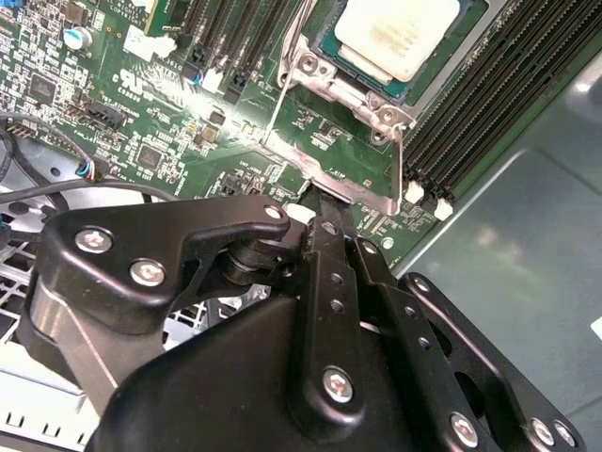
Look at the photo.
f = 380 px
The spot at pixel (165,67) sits 17.8 cm from the camera.
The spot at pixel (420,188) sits 19.6 cm from the camera.
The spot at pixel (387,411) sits 7.0 cm from the camera.
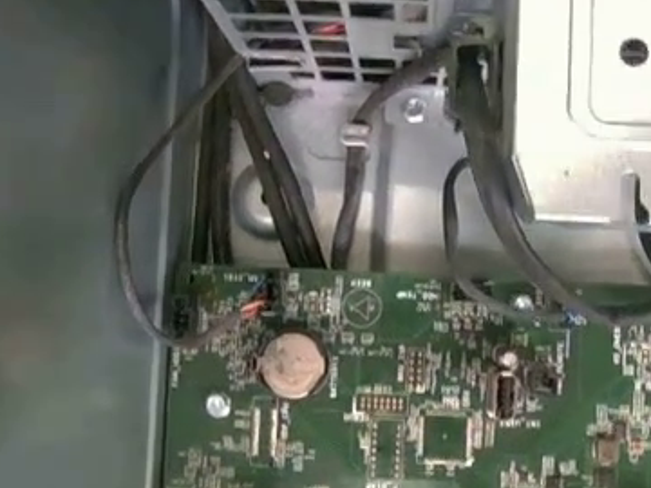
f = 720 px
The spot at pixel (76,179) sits 17.3 cm from the camera.
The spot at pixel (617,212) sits 14.2 cm from the camera.
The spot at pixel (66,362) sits 16.9 cm from the camera.
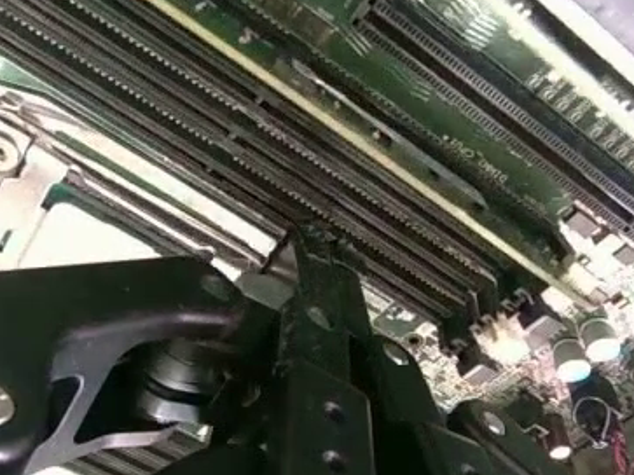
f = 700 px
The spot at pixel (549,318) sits 15.7 cm from the camera.
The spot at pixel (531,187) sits 16.0 cm from the camera.
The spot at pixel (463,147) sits 15.6 cm from the camera.
